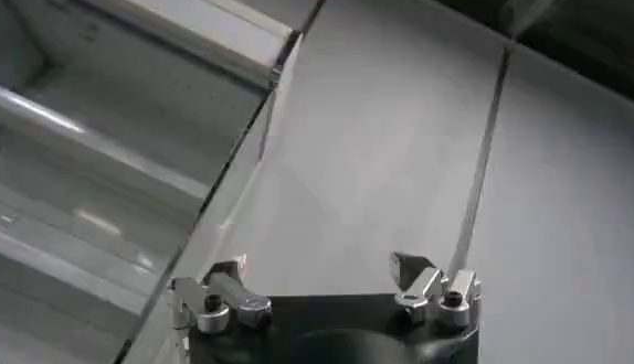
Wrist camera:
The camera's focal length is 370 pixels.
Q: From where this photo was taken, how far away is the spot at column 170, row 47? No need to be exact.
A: 1.1 m
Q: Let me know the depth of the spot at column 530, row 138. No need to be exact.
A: 2.1 m
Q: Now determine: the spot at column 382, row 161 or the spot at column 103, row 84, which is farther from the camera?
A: the spot at column 382, row 161
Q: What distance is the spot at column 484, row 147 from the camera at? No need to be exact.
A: 2.0 m
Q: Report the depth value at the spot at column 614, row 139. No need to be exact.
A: 2.3 m
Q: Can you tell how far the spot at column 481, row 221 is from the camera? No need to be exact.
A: 1.9 m
